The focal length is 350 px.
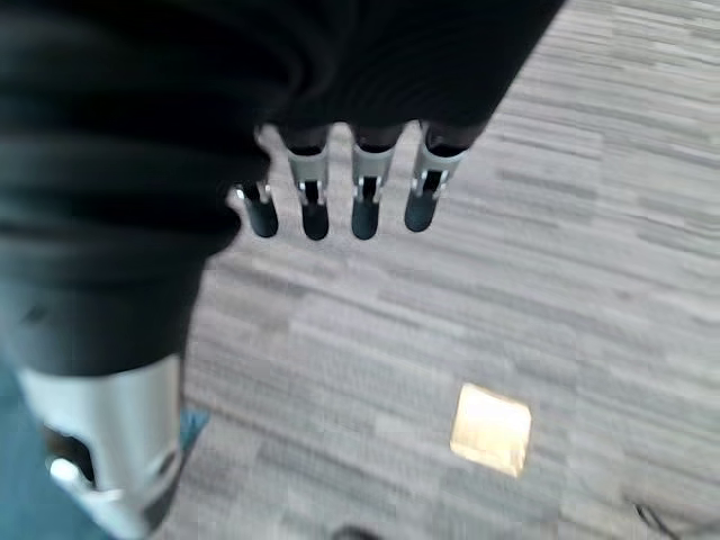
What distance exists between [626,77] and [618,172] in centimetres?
41.0

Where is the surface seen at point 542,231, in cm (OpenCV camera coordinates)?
(44.7, -12.6, 79.8)

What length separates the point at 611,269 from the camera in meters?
0.744

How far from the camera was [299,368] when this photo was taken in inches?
26.58

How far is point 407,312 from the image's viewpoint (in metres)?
0.720

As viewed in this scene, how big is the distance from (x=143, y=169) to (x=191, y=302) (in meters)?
0.026

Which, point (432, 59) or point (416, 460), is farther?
point (416, 460)

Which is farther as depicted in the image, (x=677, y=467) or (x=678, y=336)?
(x=678, y=336)

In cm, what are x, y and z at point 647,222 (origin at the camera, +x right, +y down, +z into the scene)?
(67.9, -14.5, 79.3)

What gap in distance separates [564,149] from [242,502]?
3.494 feet

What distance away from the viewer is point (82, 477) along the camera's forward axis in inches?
2.53

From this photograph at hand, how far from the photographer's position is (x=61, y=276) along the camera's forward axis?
5.2cm

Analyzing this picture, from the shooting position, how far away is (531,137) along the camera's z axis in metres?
0.939

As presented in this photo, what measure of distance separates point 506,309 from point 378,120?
2.331 ft

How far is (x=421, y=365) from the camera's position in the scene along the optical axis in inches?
26.23

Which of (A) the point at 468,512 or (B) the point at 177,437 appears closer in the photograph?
(B) the point at 177,437

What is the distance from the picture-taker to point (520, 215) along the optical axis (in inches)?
32.34
